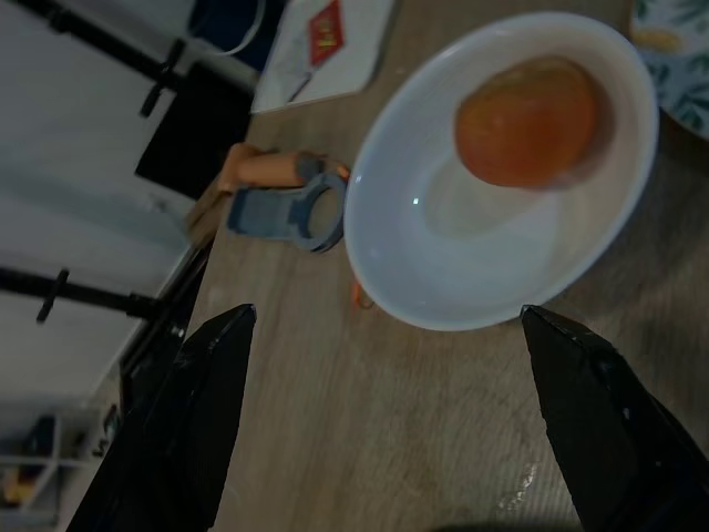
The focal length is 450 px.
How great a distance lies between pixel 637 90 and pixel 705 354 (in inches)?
4.03

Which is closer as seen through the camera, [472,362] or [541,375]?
[541,375]

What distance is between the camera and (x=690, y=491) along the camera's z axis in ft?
0.21

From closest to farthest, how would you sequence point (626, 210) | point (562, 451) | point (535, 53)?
point (562, 451) → point (626, 210) → point (535, 53)

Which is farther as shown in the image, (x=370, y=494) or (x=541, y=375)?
(x=370, y=494)

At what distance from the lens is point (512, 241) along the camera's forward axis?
225mm

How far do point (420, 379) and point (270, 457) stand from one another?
0.15 metres

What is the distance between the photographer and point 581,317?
197 mm

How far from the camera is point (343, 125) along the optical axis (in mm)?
389

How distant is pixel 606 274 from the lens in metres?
0.19

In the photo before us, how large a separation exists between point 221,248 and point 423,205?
12.16 inches

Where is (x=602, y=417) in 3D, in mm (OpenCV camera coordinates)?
(41, 25, 74)

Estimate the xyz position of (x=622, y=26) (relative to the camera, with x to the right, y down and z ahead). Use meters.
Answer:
(0.135, -0.123, 0.221)

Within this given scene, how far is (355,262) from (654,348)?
0.480 feet

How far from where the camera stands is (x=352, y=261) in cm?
25.2

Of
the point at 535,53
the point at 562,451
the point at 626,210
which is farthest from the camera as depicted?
the point at 535,53

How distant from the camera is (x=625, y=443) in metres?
0.07

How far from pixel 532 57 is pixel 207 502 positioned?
22.7 centimetres

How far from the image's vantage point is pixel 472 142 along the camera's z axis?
0.673ft

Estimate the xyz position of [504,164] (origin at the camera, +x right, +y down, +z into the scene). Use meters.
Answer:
(0.069, -0.048, 0.205)

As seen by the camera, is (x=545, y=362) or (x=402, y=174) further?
(x=402, y=174)

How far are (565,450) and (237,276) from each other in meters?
0.40

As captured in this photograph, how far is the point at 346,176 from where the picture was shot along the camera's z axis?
0.36 meters
